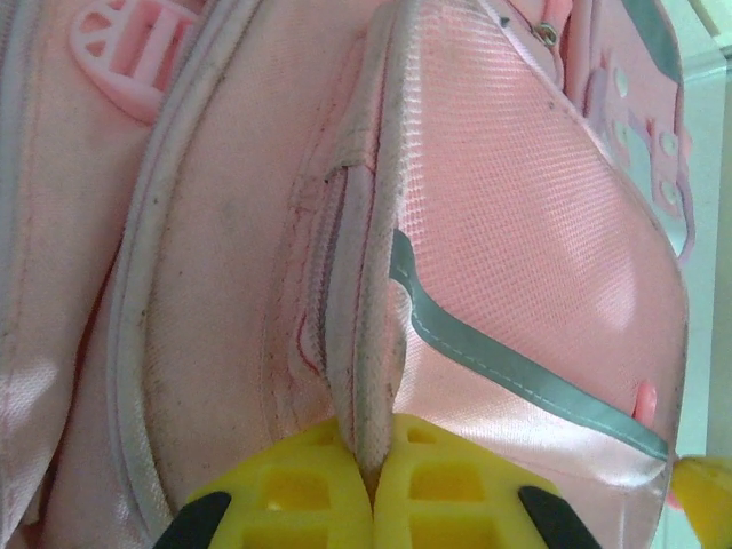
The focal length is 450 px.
### The spot at (494, 249) — depth?
It's roughly 120 millimeters from the lens.

### What is the distance between the spot at (360, 463) and the student bag at (538, 229), measured point to point?
My estimate is 92 millimeters.

### Find the depth of the student bag at (538, 229).
Roughly 134 millimeters from the viewpoint.

### What depth does the camera see the spot at (531, 283) at?
131 millimeters from the camera.

